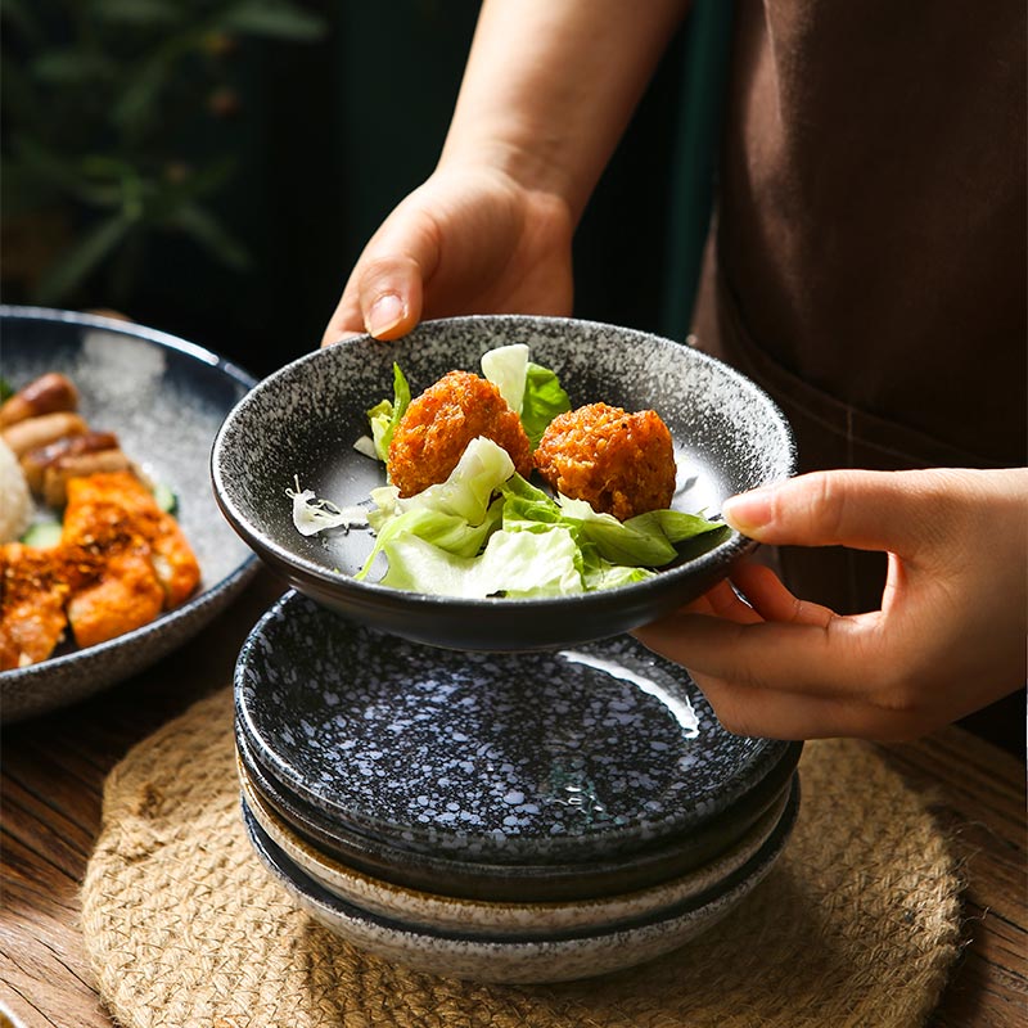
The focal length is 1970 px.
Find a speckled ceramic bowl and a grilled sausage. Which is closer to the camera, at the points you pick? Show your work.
Speckled ceramic bowl: at (587, 372), depth ≈ 72.9 cm
Grilled sausage: at (61, 451), depth ≈ 93.4 cm
Comparison: 72.9 < 93.4
Closer: speckled ceramic bowl
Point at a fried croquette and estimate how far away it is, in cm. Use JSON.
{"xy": [609, 459], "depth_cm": 65.2}
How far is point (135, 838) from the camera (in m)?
0.681
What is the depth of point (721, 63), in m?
0.900
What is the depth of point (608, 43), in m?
0.850
